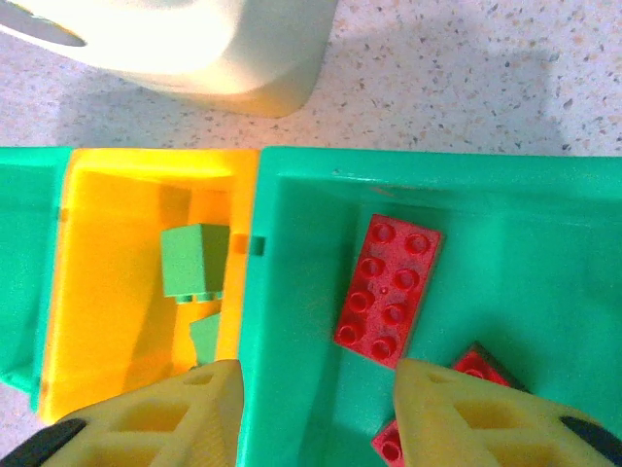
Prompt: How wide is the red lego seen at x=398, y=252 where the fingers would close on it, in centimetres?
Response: approximately 3.1 cm

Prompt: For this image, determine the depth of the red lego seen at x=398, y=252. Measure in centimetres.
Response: approximately 16.8 cm

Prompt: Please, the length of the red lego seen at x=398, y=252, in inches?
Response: approximately 2.5 in

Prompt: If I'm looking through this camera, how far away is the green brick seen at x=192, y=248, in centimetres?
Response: approximately 21.0 cm

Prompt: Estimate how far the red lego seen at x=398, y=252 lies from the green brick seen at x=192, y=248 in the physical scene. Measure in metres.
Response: approximately 0.112 m

